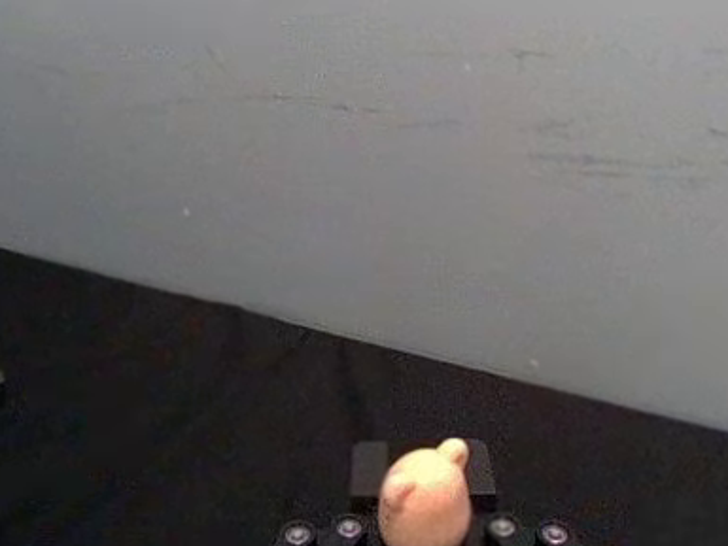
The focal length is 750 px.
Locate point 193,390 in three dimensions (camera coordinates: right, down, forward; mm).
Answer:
(-116, 80, 517)

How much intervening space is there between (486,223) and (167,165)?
26.3 centimetres

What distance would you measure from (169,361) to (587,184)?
0.32 meters

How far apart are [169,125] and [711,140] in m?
0.38

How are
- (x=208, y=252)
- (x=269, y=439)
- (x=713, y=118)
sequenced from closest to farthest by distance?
(x=713, y=118)
(x=269, y=439)
(x=208, y=252)

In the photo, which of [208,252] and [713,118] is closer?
[713,118]

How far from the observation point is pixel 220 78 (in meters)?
0.52

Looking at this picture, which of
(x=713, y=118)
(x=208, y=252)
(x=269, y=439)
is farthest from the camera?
(x=208, y=252)

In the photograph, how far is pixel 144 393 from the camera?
517mm

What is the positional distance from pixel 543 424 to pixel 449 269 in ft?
0.38

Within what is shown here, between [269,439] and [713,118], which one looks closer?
[713,118]

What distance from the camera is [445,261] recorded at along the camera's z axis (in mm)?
502

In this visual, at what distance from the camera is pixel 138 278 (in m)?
0.66

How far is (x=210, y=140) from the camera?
552 millimetres

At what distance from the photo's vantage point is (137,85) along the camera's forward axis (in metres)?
0.56

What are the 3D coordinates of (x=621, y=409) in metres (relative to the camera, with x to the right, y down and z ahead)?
(0.162, 0.085, 0.469)

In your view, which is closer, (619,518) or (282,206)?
(619,518)

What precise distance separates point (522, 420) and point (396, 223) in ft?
0.50

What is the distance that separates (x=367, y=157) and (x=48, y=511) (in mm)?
284

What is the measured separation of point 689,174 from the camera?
40.0cm

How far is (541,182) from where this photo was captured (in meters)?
0.44

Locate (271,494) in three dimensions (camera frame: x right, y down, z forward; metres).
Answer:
(-0.052, 0.124, 0.429)

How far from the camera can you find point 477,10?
413mm
